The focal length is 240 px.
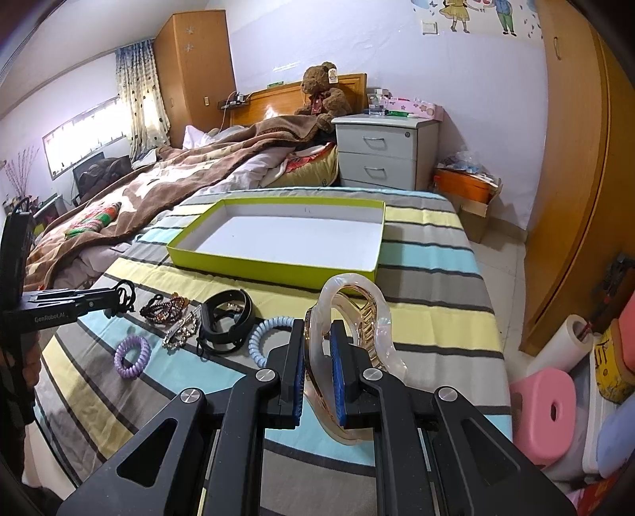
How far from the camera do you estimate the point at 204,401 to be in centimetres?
6.2

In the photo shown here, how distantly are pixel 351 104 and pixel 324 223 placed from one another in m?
1.226

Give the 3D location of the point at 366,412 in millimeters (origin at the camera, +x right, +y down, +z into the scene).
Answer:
(15, 42, 61)

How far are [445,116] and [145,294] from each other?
4.814ft

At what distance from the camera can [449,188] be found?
1028mm

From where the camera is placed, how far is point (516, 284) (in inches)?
32.33

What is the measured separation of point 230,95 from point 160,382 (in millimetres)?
2409

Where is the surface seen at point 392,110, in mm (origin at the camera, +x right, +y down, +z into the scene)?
(388, -785, 1008)

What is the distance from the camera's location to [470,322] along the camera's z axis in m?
0.190

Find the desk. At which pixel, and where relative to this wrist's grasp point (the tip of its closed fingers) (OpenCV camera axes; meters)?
[429, 254], offset (0.136, -0.051, 0.145)

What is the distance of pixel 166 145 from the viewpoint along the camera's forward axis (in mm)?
2168

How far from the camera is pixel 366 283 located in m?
0.140

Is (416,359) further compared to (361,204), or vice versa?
(361,204)

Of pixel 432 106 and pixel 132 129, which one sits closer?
pixel 432 106

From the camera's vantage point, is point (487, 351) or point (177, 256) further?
point (177, 256)

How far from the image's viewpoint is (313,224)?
0.353 metres

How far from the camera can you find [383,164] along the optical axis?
972mm

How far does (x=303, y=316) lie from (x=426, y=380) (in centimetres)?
12.4
